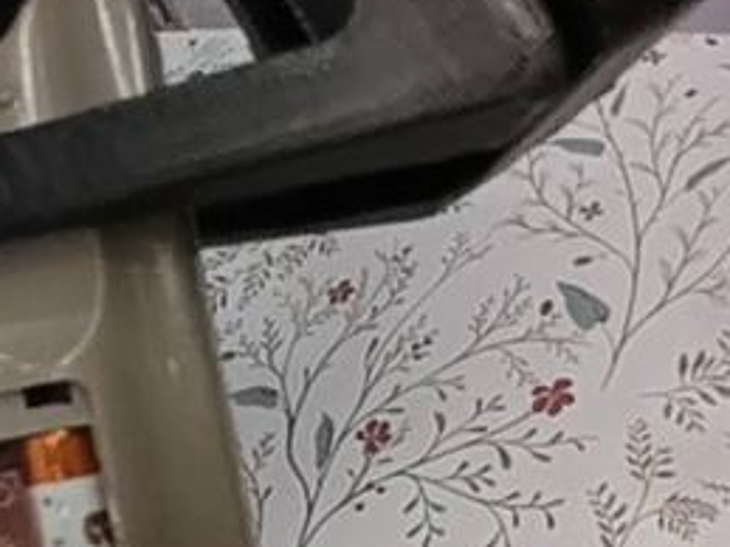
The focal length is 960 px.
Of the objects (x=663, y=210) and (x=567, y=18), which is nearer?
(x=567, y=18)

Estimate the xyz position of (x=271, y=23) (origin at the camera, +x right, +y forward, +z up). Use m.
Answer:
(-0.012, 0.128, 0.034)

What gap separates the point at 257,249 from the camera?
0.509 m

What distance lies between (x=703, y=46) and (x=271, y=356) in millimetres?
299

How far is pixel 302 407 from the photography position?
0.421 m

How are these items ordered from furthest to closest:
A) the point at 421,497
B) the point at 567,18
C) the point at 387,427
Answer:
the point at 387,427, the point at 421,497, the point at 567,18

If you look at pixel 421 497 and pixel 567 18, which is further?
pixel 421 497

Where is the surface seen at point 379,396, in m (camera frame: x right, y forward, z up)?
(0.006, 0.414, -0.053)

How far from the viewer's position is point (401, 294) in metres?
0.454

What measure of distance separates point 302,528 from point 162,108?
30.8 centimetres

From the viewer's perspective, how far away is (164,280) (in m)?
0.105

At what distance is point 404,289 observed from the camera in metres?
0.455

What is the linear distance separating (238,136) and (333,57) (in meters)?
0.012

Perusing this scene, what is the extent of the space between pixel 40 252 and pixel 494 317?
33.9 cm

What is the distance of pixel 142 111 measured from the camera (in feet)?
0.301

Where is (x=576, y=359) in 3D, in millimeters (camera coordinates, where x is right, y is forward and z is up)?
(88, 395, -36)

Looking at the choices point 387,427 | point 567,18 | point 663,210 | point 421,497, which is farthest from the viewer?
point 663,210

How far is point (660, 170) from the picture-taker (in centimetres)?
46.0

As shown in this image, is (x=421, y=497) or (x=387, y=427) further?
(x=387, y=427)

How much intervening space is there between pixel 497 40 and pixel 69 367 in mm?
55

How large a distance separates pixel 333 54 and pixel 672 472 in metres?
0.297

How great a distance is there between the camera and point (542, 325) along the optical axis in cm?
41.5

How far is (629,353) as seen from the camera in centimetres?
38.9
